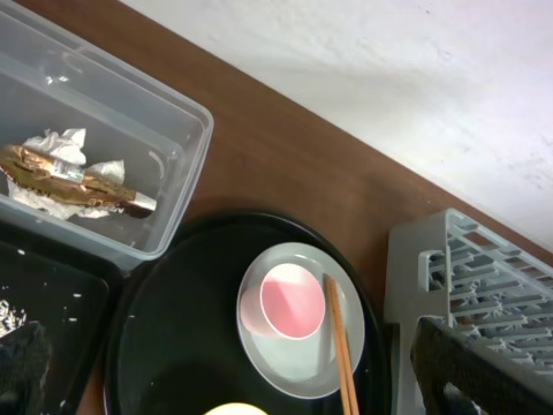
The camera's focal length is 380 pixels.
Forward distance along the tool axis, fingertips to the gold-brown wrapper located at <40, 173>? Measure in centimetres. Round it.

about 27 cm

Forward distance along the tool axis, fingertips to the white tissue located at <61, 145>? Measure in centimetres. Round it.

about 30 cm

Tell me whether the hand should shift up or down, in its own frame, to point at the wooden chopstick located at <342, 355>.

down

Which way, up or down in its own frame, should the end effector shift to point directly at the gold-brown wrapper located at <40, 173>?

down

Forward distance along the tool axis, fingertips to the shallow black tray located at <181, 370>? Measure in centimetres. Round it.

about 22 cm

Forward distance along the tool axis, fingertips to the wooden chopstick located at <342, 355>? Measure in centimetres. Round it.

about 27 cm

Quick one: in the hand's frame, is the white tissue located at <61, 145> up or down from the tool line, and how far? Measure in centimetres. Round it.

down: 4 cm

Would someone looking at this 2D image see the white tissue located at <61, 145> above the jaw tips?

yes

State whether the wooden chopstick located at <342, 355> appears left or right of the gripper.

right

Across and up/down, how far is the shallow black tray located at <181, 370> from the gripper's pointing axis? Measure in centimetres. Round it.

left: 6 cm, then down: 26 cm

